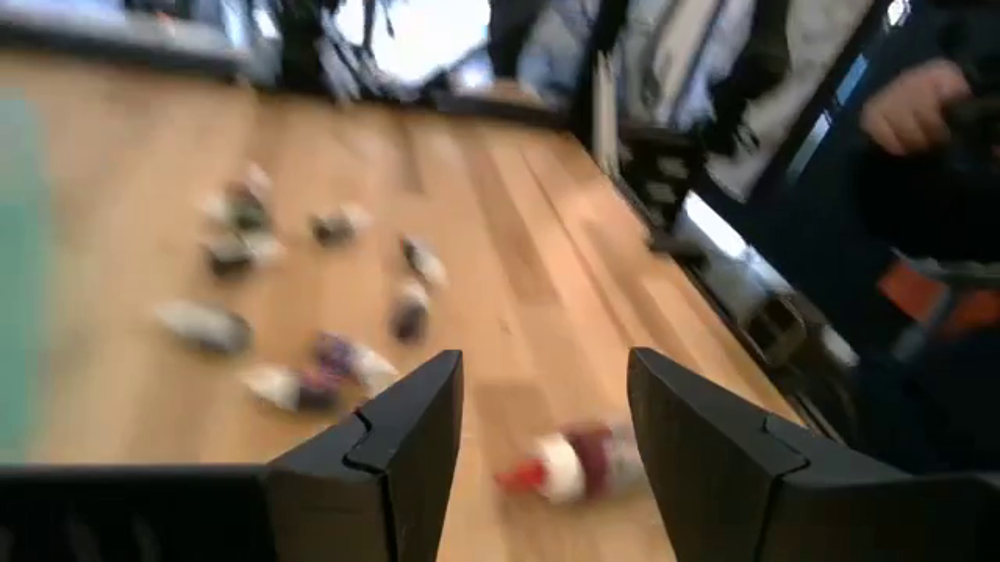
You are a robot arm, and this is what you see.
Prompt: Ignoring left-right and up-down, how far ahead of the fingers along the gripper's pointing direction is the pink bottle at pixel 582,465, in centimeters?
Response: Depth-wise, along the approach, the pink bottle at pixel 582,465 lies in front of the fingers by 10.6 cm.

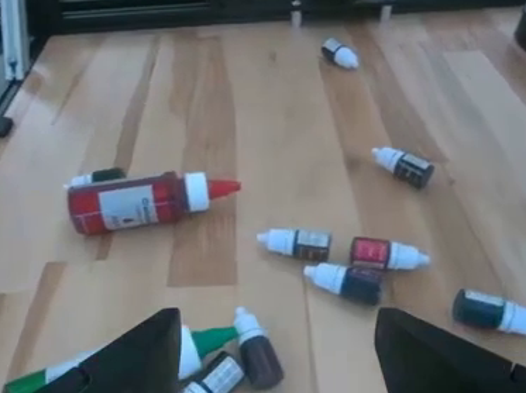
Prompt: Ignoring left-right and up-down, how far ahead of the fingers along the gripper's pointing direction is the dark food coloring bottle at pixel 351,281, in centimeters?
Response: Depth-wise, along the approach, the dark food coloring bottle at pixel 351,281 lies in front of the fingers by 15.4 cm.

